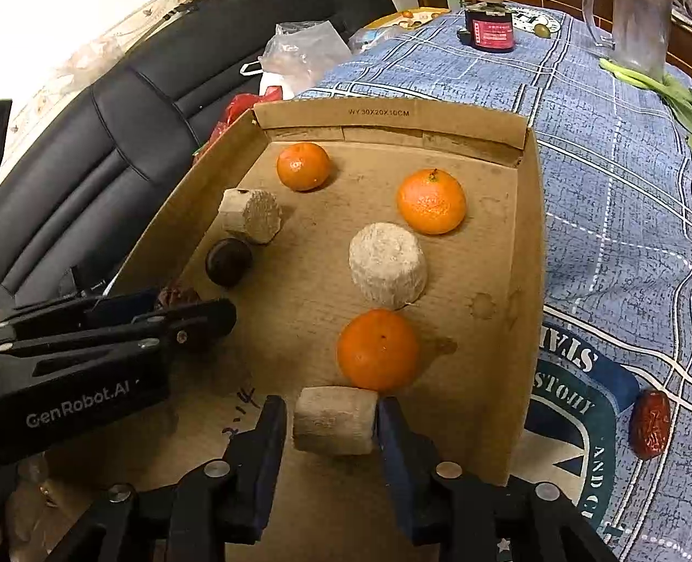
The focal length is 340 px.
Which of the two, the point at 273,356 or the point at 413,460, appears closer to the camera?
the point at 413,460

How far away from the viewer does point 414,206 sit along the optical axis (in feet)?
0.539

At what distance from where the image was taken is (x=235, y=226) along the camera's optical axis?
179mm

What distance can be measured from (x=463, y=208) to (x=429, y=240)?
0.085 feet

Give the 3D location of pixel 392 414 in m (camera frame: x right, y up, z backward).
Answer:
(0.015, -0.041, -0.098)

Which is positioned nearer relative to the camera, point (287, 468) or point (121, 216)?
point (287, 468)

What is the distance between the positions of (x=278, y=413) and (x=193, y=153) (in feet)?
3.116

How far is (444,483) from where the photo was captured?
6.5 centimetres

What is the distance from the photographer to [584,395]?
11.9 cm

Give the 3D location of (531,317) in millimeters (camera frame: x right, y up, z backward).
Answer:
(72, -12, -116)

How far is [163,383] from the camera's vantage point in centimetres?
8.4

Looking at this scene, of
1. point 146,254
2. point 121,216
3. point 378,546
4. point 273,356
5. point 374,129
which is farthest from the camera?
point 121,216

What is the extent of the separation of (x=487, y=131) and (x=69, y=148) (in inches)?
40.78

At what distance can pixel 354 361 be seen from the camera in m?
0.126

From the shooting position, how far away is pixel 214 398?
0.151 m

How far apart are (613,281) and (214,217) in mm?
254

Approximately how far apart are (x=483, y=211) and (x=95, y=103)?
1.037m

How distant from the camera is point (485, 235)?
17.3 centimetres

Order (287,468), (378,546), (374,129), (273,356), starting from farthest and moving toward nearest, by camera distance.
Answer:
1. (374,129)
2. (273,356)
3. (287,468)
4. (378,546)

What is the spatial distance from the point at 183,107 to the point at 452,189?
934 millimetres

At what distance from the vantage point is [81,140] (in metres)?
0.673

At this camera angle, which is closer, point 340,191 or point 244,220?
point 244,220

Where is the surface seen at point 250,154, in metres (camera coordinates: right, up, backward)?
(-0.074, 0.102, -0.246)
